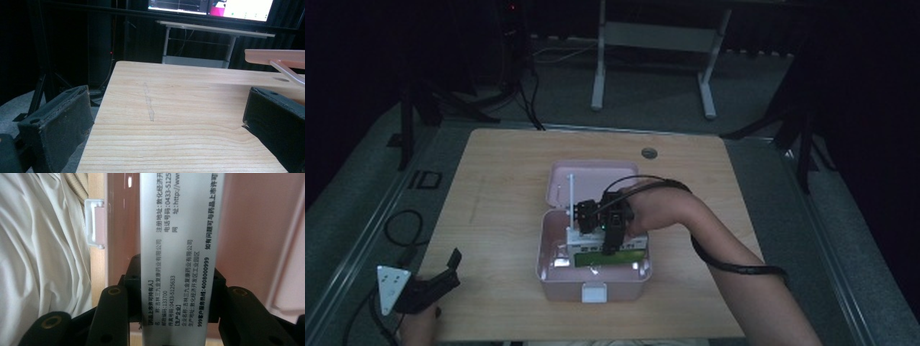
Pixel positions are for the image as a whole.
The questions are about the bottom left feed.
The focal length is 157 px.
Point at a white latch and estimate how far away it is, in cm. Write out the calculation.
Location: (95, 223)
Edges: (94, 199), (96, 245)
Apparent size = sqrt((96 - 94)^2 + (245 - 199)^2) = 46 px
Physical size: about 4.0 cm
Depth = focal length * physical size / apparent size = 157 * 4.0 / 46 = 13.7 cm
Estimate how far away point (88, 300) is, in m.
0.344
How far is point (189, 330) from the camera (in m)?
0.077
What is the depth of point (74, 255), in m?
0.278
